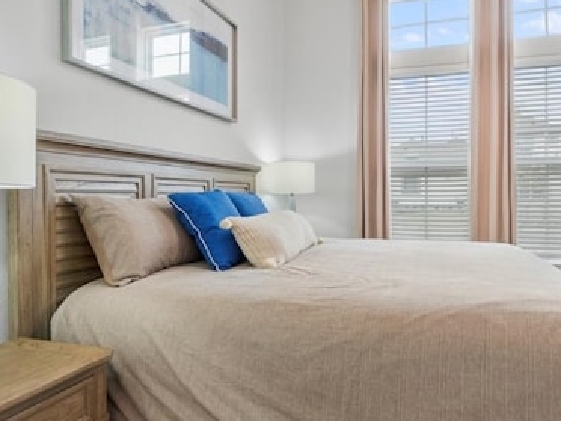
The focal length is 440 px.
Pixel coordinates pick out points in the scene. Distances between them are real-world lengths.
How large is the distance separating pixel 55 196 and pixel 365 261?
129 centimetres

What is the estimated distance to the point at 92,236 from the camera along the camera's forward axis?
1.69 metres

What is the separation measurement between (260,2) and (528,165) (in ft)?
8.28

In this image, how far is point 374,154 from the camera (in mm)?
3575

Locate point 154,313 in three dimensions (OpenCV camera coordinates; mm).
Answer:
(-377, 311, 1407)

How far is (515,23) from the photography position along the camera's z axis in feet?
10.6

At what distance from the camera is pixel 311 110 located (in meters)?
3.87

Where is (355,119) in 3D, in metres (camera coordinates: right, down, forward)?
(0.67, -0.80, 3.72)

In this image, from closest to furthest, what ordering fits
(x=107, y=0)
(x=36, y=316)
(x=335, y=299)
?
(x=335, y=299)
(x=36, y=316)
(x=107, y=0)

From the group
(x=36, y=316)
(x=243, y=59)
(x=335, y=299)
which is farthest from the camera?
(x=243, y=59)

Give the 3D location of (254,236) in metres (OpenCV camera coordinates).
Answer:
(-0.10, 0.11, 1.92)

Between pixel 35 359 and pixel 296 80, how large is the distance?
10.4 feet

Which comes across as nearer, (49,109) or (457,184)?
(49,109)

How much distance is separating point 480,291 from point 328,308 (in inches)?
18.9

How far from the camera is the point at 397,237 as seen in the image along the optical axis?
374cm

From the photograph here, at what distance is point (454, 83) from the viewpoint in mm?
3446

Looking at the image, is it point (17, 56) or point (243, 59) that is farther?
point (243, 59)

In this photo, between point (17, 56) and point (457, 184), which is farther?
point (457, 184)

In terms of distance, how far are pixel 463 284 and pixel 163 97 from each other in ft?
5.74

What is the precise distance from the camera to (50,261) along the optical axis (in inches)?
65.4

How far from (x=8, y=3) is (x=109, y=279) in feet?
3.37

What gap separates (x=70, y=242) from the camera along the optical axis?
1.75 metres

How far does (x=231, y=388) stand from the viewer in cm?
126
